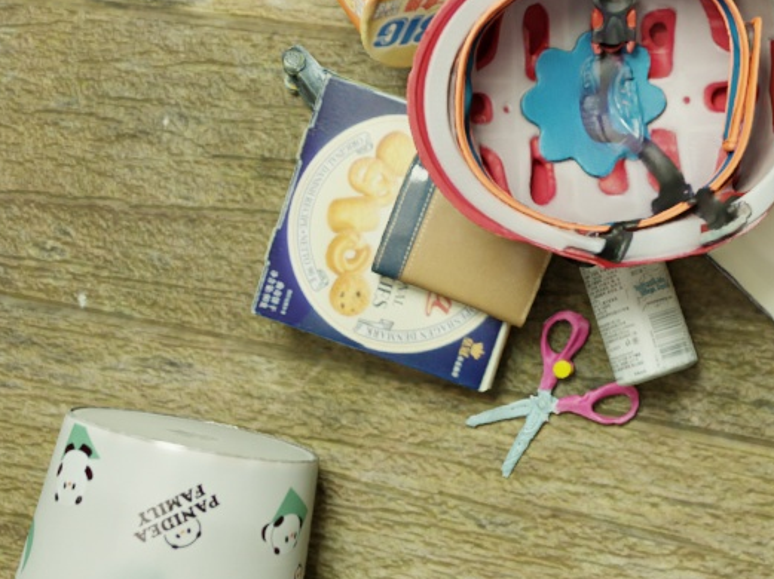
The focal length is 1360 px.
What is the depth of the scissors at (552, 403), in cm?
97.7
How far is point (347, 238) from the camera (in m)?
0.955
